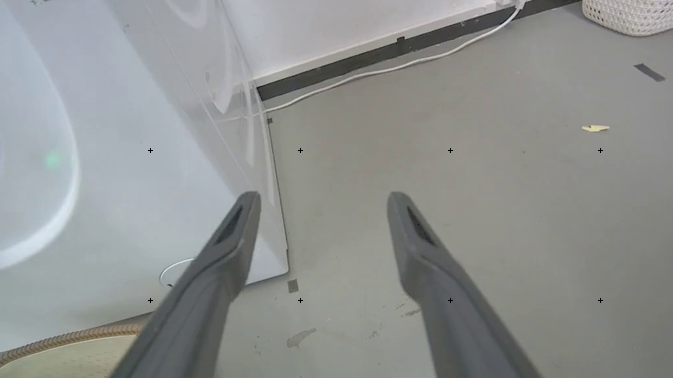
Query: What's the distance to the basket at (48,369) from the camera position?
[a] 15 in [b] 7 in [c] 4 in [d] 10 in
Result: [a] 15 in
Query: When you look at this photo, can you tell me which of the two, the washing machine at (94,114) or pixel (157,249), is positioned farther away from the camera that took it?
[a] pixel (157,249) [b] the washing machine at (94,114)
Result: [a] pixel (157,249)
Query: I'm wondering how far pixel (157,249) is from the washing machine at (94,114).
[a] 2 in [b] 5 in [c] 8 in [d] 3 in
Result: [c] 8 in
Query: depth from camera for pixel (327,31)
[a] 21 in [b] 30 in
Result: [b] 30 in
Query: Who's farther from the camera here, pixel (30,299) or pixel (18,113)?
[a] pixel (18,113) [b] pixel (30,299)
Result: [b] pixel (30,299)
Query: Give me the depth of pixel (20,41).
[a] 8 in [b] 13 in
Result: [a] 8 in
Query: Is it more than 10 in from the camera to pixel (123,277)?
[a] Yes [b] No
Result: [a] Yes
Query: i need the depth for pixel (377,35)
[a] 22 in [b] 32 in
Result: [b] 32 in
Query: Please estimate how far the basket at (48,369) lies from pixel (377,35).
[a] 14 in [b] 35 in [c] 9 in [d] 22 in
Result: [b] 35 in
